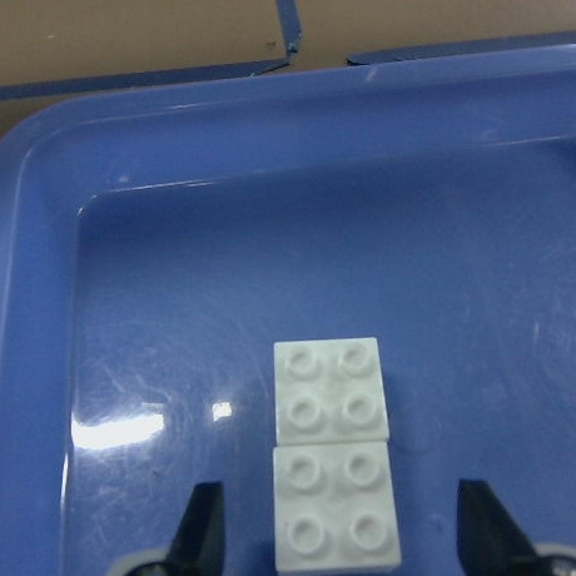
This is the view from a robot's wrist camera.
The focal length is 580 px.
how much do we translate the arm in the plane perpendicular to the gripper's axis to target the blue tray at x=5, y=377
0.096m left and 0.034m up.

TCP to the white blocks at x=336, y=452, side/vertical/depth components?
0.001m left, 0.015m up and 0.004m forward.

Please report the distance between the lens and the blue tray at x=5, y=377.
0.168m.

